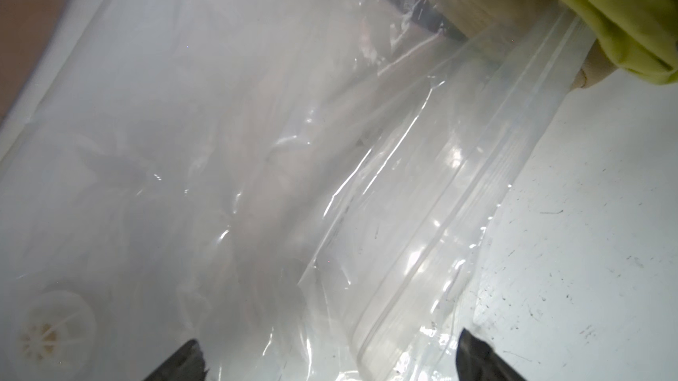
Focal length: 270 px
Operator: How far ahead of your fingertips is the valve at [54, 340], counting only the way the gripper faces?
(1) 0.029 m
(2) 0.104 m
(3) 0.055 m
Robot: 3
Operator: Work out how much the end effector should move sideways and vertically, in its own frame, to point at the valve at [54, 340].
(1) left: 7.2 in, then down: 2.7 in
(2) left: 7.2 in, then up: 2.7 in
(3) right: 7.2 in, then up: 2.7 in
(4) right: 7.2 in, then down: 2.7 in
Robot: 1
